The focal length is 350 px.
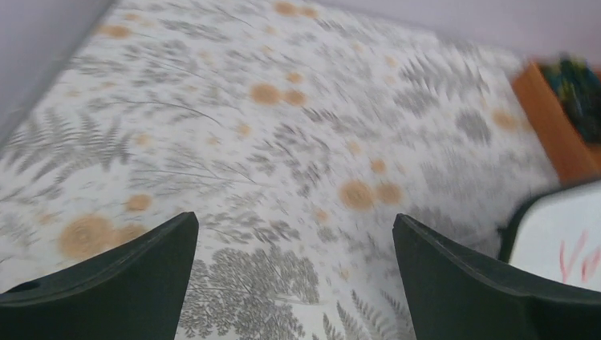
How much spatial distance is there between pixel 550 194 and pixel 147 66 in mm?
450

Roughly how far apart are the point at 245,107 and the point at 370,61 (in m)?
0.219

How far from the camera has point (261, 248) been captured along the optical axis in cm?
34.0

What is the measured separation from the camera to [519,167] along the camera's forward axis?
464 millimetres

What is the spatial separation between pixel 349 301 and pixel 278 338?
7.6 centimetres

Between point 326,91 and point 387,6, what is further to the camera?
point 387,6

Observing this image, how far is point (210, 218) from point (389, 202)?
0.655 feet

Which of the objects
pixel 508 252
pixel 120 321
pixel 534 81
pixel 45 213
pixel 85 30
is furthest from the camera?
pixel 534 81

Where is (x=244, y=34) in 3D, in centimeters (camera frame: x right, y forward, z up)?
(-8.3, 51.6, 20.2)

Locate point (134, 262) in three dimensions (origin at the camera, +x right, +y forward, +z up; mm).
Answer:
(-45, 93, -25)

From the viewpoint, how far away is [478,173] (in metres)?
0.444

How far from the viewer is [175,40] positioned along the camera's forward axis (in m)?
0.483

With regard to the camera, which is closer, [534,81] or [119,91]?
[119,91]

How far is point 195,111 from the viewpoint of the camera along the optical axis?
42.0 centimetres

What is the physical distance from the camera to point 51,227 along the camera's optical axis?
0.317m

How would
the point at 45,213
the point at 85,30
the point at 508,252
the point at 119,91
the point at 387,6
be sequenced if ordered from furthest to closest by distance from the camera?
the point at 387,6 > the point at 85,30 > the point at 119,91 > the point at 45,213 > the point at 508,252

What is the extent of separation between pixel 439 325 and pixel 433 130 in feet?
1.352

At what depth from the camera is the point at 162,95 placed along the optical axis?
42.5 centimetres

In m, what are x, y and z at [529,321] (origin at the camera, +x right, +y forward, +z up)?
(0.042, 0.061, -0.028)

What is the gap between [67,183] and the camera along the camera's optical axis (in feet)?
1.124

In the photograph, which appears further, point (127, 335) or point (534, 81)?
point (534, 81)

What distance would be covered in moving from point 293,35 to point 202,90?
18.1 centimetres

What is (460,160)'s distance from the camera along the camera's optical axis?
0.451 metres
